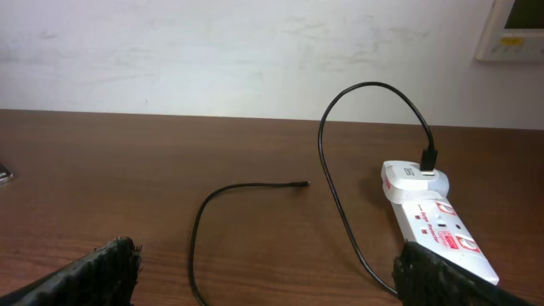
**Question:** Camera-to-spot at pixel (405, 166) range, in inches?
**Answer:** approx. 14.5 in

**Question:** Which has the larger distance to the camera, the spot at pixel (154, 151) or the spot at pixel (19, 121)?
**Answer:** the spot at pixel (19, 121)

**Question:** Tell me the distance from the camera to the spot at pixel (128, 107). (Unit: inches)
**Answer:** approx. 25.8 in

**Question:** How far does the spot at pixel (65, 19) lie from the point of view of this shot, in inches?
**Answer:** approx. 22.2 in

